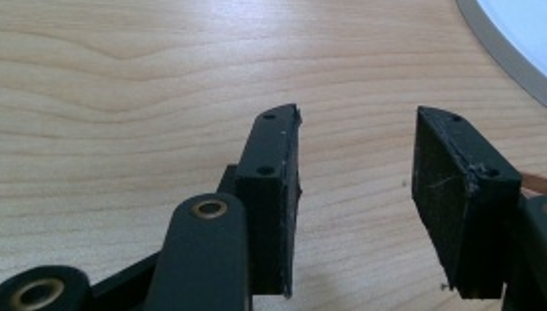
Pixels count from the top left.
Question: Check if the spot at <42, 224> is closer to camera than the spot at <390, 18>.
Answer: Yes

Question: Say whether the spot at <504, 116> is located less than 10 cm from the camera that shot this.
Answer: No

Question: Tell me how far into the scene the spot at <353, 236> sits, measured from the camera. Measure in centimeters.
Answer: 13.2

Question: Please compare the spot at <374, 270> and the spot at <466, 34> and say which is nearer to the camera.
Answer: spot at <374, 270>

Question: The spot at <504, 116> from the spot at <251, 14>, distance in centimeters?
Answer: 12.1

